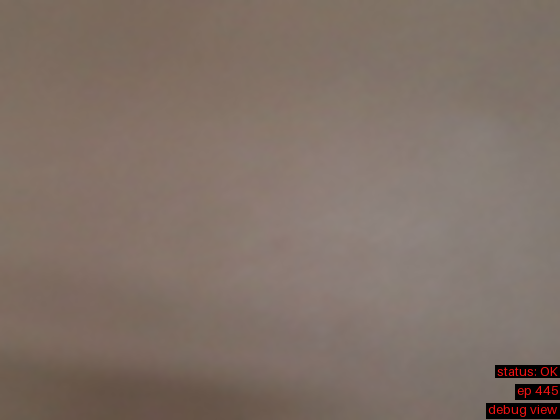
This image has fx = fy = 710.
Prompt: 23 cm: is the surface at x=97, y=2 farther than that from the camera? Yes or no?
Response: yes

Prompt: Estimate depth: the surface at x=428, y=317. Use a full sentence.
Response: From the viewpoint of this photo, the surface at x=428, y=317 is 46.0 cm away.

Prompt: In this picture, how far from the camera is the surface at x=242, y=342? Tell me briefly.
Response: The surface at x=242, y=342 is at a depth of 45.7 cm.

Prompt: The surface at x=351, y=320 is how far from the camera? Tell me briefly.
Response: The surface at x=351, y=320 sits 46.0 cm from the camera.

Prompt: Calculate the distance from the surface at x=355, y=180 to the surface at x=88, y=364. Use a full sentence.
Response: distance from the surface at x=355, y=180 to the surface at x=88, y=364 is roughly 21.4 cm

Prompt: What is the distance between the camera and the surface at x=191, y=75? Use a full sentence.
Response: The estimated depth of the surface at x=191, y=75 from the camera is 47.7 cm.

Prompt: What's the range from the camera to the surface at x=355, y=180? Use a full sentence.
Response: The camera's distance to the surface at x=355, y=180 comes out to 47.0 cm.

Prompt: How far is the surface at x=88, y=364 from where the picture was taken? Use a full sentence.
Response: In camera coordinates, the surface at x=88, y=364 has a depth of 45.4 cm.

